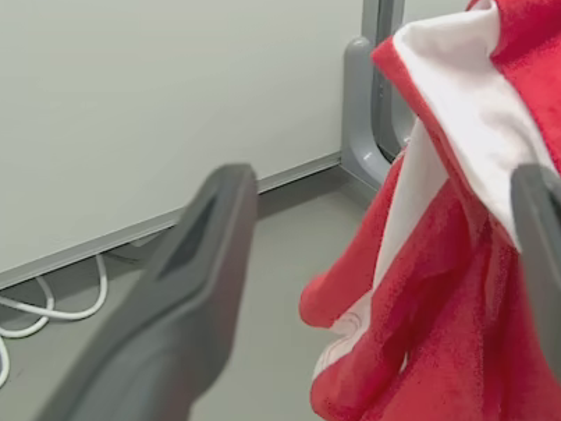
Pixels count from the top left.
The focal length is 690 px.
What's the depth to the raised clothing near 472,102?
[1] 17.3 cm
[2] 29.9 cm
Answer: 1
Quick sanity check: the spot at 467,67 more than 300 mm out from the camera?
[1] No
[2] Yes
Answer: 1
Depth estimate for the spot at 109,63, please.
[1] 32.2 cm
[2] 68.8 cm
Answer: 2
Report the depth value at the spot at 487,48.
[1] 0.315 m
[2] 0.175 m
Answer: 2
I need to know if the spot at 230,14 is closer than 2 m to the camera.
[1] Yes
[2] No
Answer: 1
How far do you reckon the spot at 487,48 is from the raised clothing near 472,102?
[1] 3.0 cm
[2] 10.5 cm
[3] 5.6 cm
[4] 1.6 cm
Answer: 4
